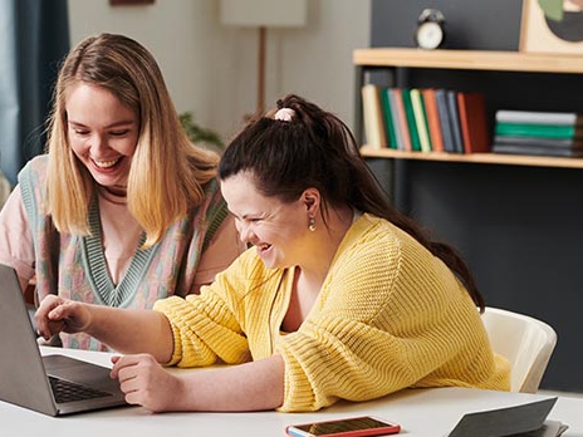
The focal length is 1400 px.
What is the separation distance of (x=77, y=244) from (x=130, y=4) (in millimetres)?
3207

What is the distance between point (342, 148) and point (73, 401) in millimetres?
544

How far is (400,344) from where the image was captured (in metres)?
1.94

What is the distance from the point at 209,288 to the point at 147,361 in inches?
14.5

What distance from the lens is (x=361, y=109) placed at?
4.53m

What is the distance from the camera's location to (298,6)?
20.1ft

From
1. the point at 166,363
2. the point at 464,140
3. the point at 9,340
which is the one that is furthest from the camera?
the point at 464,140

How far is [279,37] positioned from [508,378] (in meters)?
4.40

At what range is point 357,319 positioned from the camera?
1.92 metres

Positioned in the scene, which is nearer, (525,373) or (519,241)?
(525,373)

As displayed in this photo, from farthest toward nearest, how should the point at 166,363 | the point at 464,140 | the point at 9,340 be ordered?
the point at 464,140, the point at 166,363, the point at 9,340

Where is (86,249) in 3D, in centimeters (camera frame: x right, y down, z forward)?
(-37, 6, 253)

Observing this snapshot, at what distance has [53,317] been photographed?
209 centimetres

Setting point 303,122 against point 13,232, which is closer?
point 303,122

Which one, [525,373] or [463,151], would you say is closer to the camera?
[525,373]

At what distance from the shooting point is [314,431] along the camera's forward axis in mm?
1768

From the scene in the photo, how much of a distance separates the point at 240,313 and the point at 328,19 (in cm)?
425

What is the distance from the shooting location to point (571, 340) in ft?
15.1

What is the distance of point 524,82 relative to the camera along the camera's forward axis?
451 centimetres

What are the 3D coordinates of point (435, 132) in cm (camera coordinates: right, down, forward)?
(45, -27, 440)

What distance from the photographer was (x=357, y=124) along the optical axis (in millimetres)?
4506

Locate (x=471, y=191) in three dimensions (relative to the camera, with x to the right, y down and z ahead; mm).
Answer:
(595, -89, 4640)

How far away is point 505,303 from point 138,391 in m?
2.92
